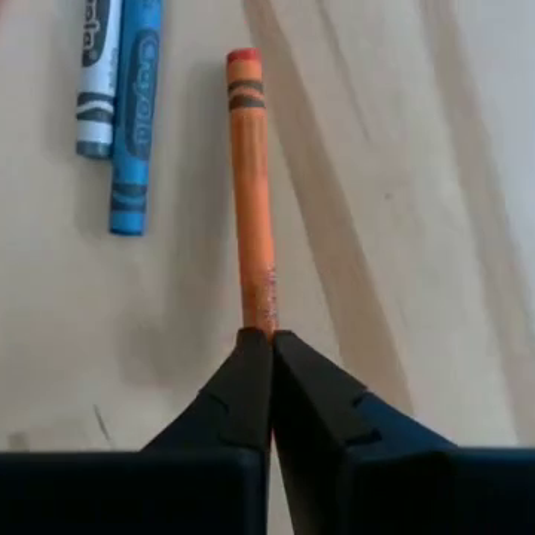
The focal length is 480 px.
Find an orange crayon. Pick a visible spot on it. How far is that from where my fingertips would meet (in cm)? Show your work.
Where the fingertips would meet: at (276, 349), depth: about 10.9 cm
Orange crayon: at (250, 193), depth: about 10.5 cm
Ahead = object depth - fingertip depth = 10.5 - 10.9 = -0.4 cm
Right of the fingertips: about -0.6 cm
Down from the fingertips: about -3.4 cm
Straight-line distance = sqrt(ahead^2 + right^2 + down^2) = sqrt((-0.4)^2 + (-0.6)^2 + (-3.4)^2) = 3.5 cm
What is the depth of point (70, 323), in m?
0.121
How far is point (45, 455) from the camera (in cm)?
3.5
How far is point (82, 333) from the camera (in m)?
0.122
